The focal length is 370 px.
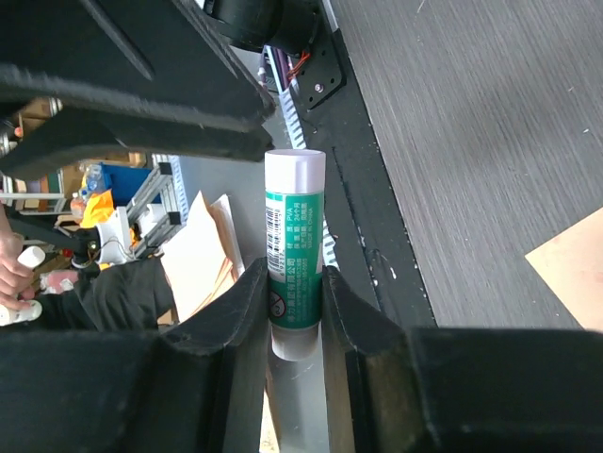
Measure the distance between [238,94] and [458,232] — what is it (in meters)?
0.293

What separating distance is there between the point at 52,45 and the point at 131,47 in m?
0.023

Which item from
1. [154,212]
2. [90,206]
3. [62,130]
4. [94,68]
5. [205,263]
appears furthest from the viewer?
[90,206]

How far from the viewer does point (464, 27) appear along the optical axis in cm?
33.5

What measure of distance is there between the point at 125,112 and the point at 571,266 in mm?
320

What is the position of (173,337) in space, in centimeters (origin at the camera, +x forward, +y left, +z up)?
(6.9, 2.4, -2.1)

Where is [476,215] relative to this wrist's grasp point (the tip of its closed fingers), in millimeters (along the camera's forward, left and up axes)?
(187, -162, 28)

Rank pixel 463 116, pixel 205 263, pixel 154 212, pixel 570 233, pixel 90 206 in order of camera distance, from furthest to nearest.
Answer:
pixel 90 206, pixel 154 212, pixel 205 263, pixel 463 116, pixel 570 233

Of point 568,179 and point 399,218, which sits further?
point 399,218

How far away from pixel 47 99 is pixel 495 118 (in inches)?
12.90

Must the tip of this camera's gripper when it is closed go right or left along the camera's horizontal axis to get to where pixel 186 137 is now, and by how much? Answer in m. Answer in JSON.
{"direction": "left", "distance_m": 0.049}

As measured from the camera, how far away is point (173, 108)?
113 mm

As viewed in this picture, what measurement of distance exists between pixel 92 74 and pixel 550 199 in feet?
1.050

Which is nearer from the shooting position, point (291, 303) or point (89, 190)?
point (291, 303)

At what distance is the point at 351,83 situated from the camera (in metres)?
0.434

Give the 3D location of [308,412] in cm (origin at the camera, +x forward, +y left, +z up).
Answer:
(51.7, -0.8, -26.3)

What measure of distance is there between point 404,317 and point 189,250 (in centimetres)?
44.2

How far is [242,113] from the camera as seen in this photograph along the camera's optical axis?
11.5cm

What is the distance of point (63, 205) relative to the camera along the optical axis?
3.324 metres

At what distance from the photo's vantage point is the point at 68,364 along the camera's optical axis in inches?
1.28

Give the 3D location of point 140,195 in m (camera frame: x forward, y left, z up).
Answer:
(0.890, 0.393, 0.073)

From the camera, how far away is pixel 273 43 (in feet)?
1.452

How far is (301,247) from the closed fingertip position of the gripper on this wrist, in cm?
3.3

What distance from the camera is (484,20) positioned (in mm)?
322

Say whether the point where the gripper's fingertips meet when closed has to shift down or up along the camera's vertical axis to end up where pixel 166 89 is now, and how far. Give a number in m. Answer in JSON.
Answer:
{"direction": "up", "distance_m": 0.060}

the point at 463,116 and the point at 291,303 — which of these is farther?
the point at 463,116

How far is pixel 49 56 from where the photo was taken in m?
0.108
